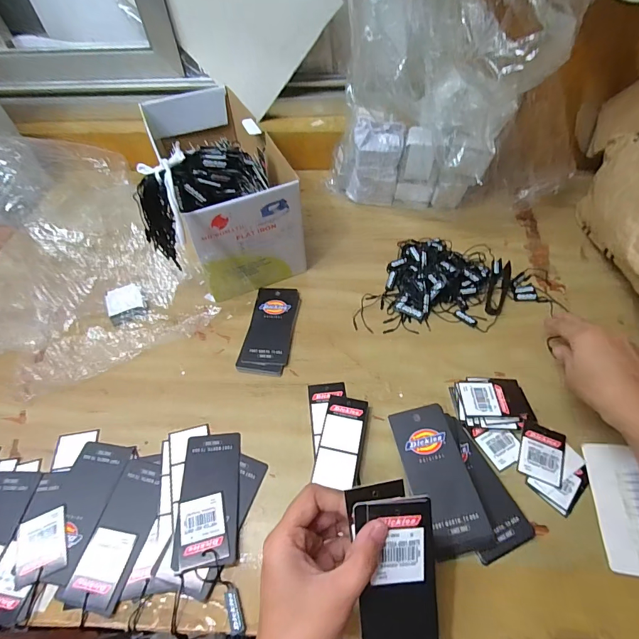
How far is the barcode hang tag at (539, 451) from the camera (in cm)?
34.2
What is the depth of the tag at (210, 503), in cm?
32.8
